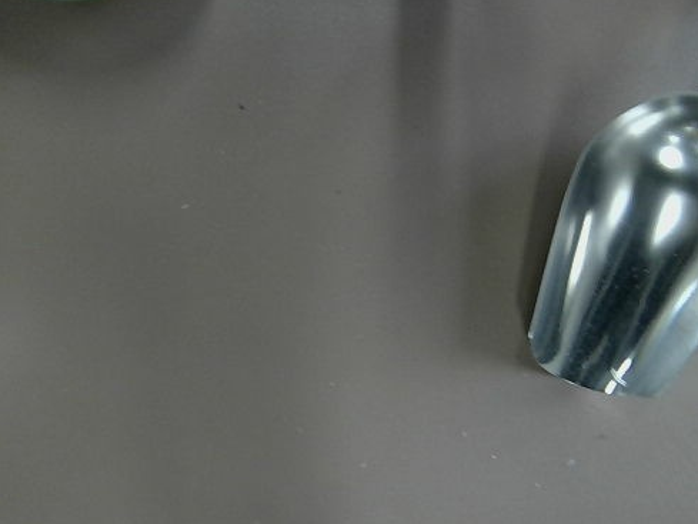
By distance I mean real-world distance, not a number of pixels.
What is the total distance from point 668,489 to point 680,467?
0.041ft

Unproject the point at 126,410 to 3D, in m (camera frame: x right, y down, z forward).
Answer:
(-0.113, 0.076, 0.339)

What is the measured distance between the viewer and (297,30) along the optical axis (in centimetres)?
33.6

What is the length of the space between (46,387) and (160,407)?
0.059 meters

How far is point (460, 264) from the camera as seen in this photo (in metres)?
0.336

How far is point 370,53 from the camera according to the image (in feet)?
1.101

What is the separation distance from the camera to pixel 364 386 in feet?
1.106

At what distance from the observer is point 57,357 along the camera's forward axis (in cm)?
33.9

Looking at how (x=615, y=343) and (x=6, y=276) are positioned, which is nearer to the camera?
(x=615, y=343)

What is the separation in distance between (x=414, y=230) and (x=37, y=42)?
213mm

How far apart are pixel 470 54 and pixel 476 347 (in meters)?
0.149

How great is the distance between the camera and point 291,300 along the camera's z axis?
33.7 cm

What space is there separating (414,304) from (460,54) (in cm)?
13.0

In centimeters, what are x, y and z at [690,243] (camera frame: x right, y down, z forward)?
(16.0, -0.9, 30.6)

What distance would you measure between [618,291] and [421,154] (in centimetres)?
11.7

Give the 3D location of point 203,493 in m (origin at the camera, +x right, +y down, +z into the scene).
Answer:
(-0.074, 0.118, 0.338)

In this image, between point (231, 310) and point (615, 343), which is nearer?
point (615, 343)

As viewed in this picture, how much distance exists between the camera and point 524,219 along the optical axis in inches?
13.21

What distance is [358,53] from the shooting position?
0.336 m

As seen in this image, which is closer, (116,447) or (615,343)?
(615,343)

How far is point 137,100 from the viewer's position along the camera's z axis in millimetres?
337
